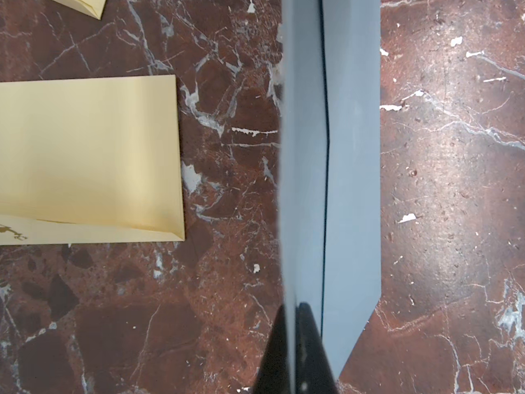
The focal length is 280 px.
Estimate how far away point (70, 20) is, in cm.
19.6
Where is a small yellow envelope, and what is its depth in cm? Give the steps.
Location: (38, 161)
Edges: (41, 81), (44, 243)
Apparent size = √((44 - 41)² + (243 - 81)²) = 162 px
Real size ≈ 11.0 cm
Depth = focal length × real size / apparent size = 280 × 11.0 / 162 = 19.0 cm
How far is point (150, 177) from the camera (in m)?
0.198
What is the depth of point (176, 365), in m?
0.205
